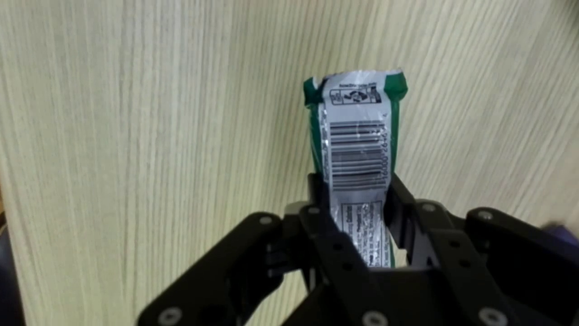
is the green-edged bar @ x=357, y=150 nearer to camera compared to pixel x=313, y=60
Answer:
yep
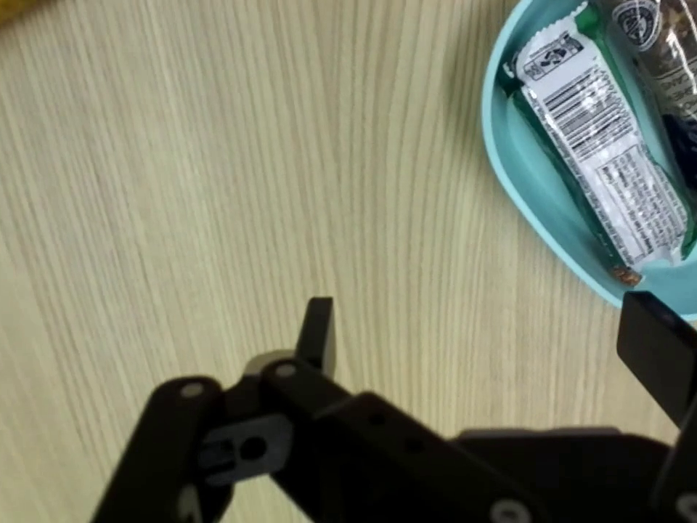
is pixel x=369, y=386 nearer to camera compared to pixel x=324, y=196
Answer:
nope
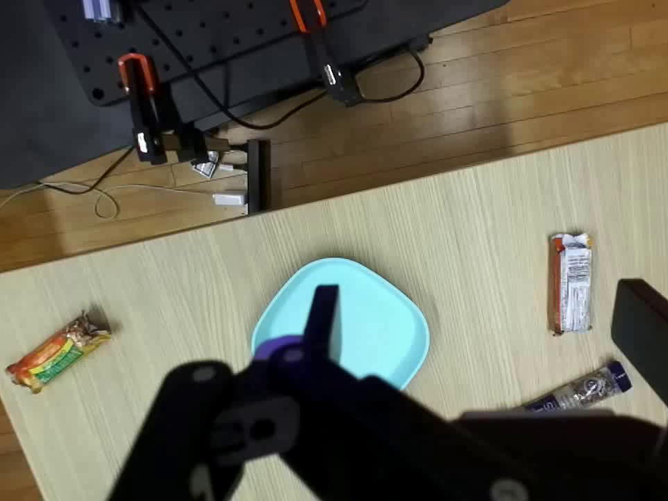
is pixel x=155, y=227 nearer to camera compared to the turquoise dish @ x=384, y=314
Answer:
nope
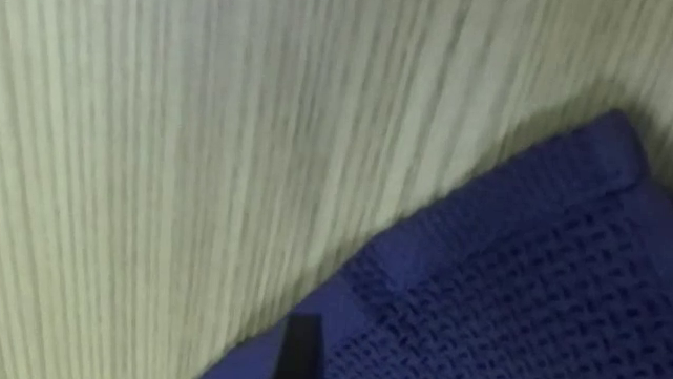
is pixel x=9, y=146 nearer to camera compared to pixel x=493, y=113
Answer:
nope
